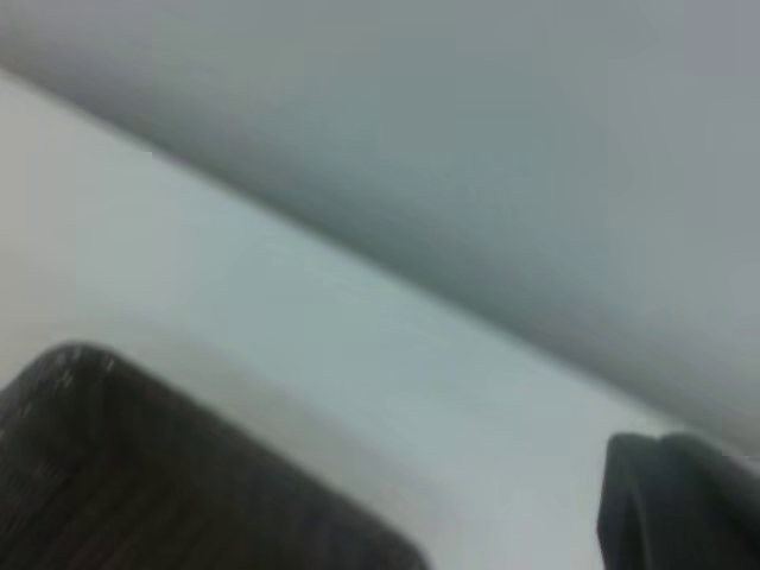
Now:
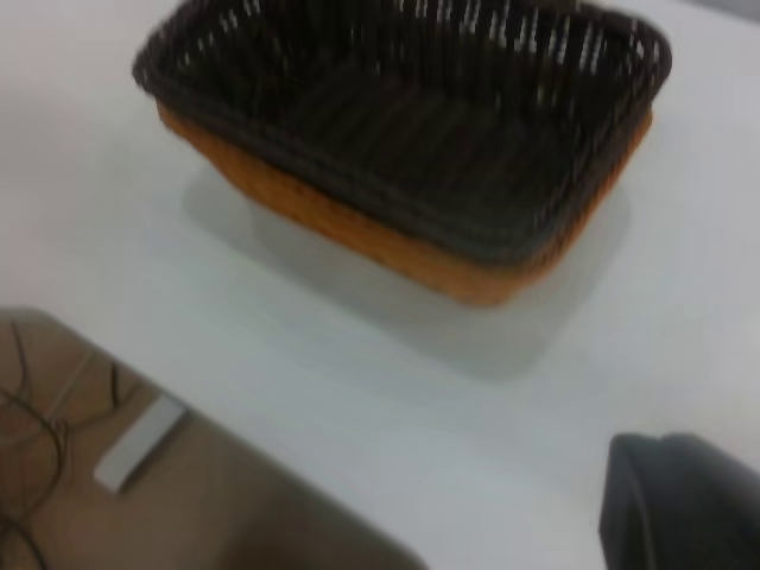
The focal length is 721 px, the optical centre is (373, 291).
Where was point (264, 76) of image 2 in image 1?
[41, 483]
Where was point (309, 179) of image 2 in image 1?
out of view
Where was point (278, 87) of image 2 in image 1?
[60, 485]
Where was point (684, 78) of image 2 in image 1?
[491, 451]
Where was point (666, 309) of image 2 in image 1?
out of view
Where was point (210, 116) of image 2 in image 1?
out of view
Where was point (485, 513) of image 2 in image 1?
out of view
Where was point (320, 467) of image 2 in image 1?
out of view
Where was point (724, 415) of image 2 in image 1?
out of view
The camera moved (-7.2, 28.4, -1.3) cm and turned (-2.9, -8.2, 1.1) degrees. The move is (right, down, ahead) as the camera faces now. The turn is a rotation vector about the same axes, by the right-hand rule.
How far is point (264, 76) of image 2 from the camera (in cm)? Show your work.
In image 1: (41, 483)
Lens distortion: small
Without the rotation = (41, 483) rotated by (2.9, 8.2, -1.1) degrees = (165, 440)
Shift in y = 440 − 76 = 364 px
Pixels from centre = 440 − 291 = 149 px
Depth = (focal length × move down − pixels from centre × move ahead) / shift = (721 × 28.4 − 149 × (-1.3)) / 364 = (20476.4 − (-193.7)) / 364 = 20670.1 / 364 = 56.8 cm
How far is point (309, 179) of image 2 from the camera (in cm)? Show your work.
In image 1: out of view, so can't triangulate
Estimated depth ≈ 41.4 cm
